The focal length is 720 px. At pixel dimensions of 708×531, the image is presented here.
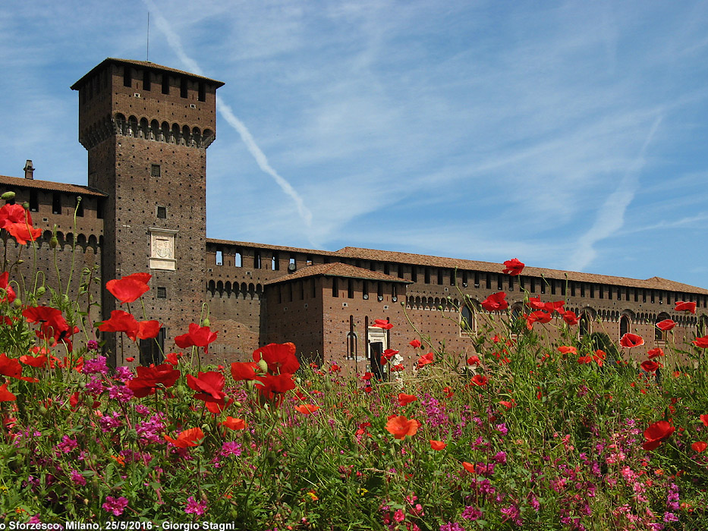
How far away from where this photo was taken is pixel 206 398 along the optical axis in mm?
2226

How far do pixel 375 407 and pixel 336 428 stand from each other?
1.01 meters

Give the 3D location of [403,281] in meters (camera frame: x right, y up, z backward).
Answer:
(1.81, -0.60, -26.33)

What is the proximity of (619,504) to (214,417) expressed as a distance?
1.82 meters

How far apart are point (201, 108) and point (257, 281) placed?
631cm

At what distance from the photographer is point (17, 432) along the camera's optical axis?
2.62m

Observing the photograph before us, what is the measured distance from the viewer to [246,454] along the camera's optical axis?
2698 mm

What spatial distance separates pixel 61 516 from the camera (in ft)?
8.28

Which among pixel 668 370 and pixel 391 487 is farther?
pixel 668 370

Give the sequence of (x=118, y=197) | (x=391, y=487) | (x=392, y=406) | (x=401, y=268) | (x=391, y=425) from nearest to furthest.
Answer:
(x=391, y=425) < (x=391, y=487) < (x=392, y=406) < (x=118, y=197) < (x=401, y=268)

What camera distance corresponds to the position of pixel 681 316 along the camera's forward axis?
122ft

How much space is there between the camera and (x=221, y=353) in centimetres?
2421

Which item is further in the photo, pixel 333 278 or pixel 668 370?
pixel 333 278

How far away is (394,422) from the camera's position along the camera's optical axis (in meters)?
2.25

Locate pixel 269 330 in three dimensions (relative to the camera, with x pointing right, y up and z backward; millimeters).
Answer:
(-3077, -2351, -26098)

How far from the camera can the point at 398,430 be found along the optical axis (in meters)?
2.20

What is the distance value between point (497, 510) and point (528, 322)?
1371 mm

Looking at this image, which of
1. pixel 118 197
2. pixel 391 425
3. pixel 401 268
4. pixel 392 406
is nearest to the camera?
pixel 391 425

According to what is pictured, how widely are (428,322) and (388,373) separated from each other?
2476 cm

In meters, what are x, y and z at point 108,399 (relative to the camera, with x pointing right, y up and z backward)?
(-1.01, -0.55, -2.98)

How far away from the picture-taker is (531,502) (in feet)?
8.93

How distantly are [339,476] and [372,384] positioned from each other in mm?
1439

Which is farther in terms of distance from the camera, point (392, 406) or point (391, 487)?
point (392, 406)
